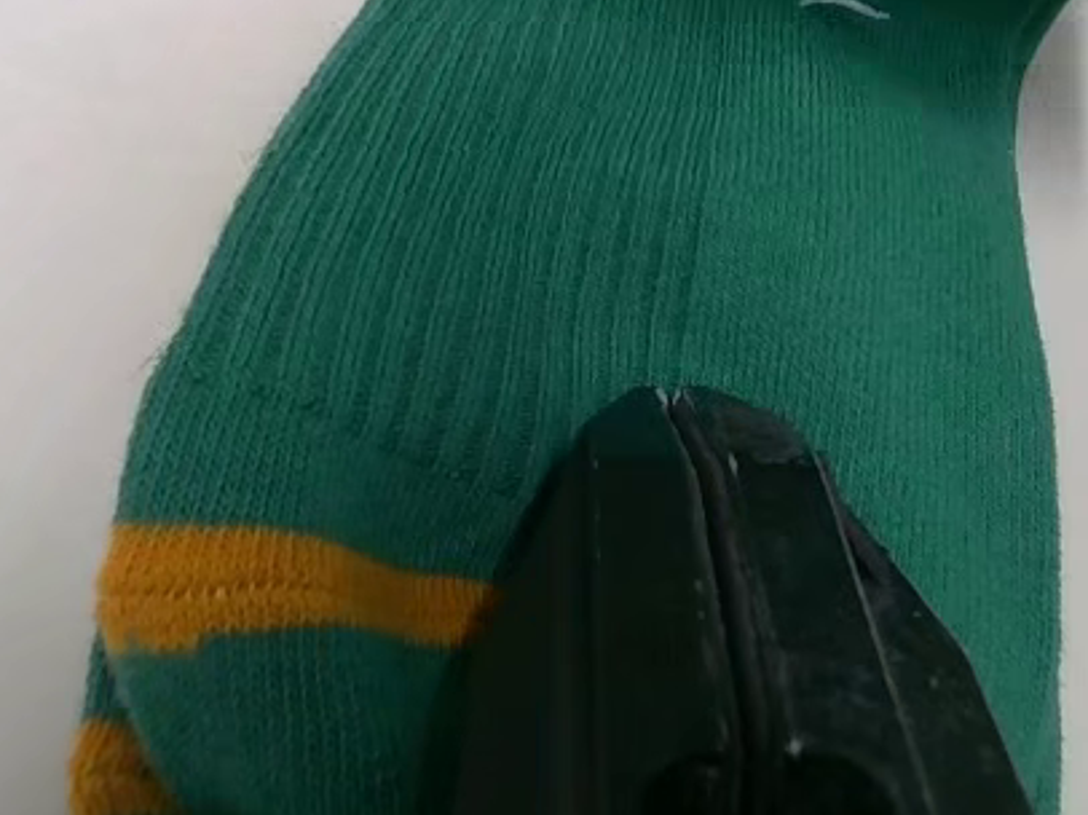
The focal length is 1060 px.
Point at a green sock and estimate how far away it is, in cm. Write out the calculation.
Location: (660, 119)
Endpoints: (260, 164), (1052, 451)
Size in the image = √((1052 − 260)² + (451 − 164)²) = 842 px
Real size ≈ 8.9 cm
Distance = focal length × real size / size in the image = 1060 × 8.9 / 842 = 11.2 cm
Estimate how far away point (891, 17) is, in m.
0.127
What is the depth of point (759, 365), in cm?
10.3
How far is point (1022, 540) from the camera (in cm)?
11.2
